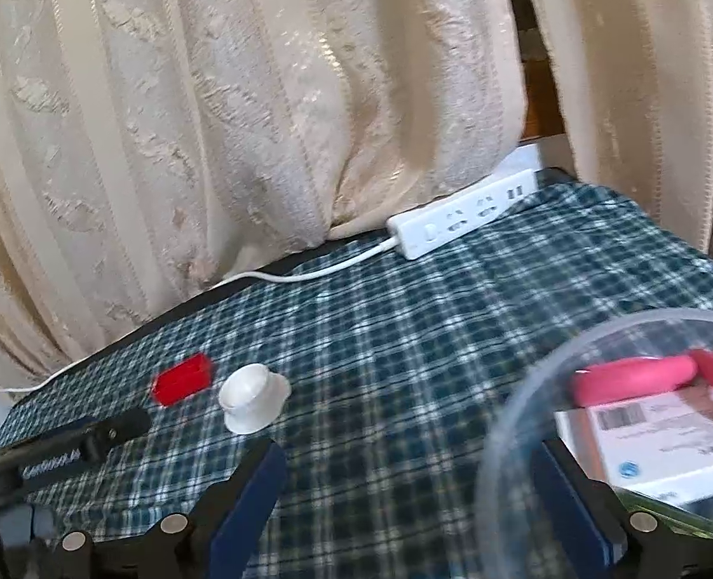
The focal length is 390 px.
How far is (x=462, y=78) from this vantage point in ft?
1.030

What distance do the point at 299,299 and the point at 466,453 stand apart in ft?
0.906

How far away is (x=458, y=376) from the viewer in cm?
25.4

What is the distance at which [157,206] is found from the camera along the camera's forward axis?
0.474 metres

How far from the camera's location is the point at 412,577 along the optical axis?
0.155m

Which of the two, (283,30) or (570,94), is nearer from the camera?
(283,30)

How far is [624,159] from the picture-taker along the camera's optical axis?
0.431 metres

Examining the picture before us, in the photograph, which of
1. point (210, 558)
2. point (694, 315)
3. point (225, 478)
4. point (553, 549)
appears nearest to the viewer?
point (210, 558)

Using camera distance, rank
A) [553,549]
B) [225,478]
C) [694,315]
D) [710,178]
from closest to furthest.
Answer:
1. [553,549]
2. [694,315]
3. [225,478]
4. [710,178]

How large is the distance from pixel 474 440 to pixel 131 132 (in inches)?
20.11

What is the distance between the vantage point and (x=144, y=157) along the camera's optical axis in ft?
1.436

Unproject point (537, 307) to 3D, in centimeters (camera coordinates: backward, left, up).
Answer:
(-28.2, -14.0, -1.2)

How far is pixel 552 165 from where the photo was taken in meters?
0.499

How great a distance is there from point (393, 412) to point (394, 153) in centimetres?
32.6

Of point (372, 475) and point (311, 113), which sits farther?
point (311, 113)

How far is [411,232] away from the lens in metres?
0.402

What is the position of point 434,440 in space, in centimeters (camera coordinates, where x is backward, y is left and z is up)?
(-22.0, -4.6, -9.1)

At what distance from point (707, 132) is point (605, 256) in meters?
0.248

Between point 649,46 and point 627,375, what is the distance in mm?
410

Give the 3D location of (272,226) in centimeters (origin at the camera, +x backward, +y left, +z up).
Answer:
(-47.1, 10.3, 7.8)

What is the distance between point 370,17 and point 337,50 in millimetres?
59

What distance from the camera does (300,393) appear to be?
0.999 ft

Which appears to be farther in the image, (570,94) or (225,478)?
(570,94)
